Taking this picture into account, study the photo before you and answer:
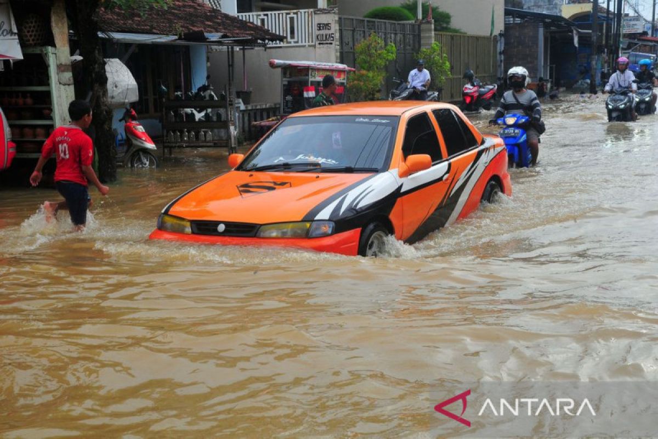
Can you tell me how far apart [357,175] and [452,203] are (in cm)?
151

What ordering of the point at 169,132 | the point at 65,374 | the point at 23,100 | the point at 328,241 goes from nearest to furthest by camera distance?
1. the point at 65,374
2. the point at 328,241
3. the point at 23,100
4. the point at 169,132

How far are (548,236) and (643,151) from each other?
27.4 feet

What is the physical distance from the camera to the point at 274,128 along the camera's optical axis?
26.9 feet

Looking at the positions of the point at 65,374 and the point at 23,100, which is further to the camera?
the point at 23,100

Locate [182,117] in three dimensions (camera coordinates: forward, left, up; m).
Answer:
(17.48, 3.23, 2.26)

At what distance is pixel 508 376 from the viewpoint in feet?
13.0

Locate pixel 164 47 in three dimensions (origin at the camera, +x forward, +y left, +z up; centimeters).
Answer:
(2089, 434, 454)

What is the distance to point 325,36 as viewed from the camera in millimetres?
22781

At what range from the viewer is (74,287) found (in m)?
5.76

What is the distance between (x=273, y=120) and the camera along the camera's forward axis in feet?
60.5

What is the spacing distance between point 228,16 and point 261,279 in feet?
49.3

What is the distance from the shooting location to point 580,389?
3805mm

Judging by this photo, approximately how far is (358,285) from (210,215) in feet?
5.04

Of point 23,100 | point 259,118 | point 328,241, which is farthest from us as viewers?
point 259,118

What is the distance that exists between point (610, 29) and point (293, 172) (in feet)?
147

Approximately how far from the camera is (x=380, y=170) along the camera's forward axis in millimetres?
6926

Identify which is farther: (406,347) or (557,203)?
(557,203)

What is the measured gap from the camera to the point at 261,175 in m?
7.23

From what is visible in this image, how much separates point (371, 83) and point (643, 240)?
1553cm

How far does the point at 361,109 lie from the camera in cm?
788

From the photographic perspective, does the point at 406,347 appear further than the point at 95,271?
No

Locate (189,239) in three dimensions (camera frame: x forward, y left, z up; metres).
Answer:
(6.50, 1.15, -0.16)
